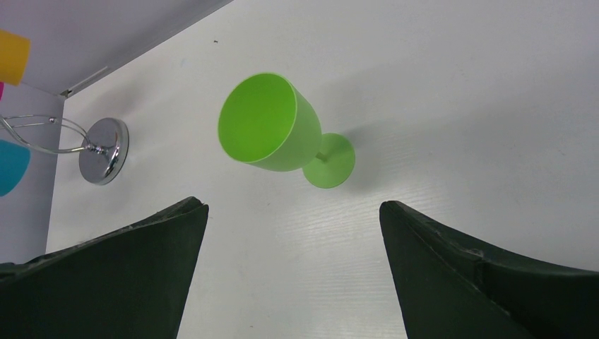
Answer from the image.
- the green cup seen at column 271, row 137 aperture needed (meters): 0.07
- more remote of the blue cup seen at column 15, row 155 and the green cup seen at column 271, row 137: blue cup
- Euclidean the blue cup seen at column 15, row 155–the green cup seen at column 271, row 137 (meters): 0.41
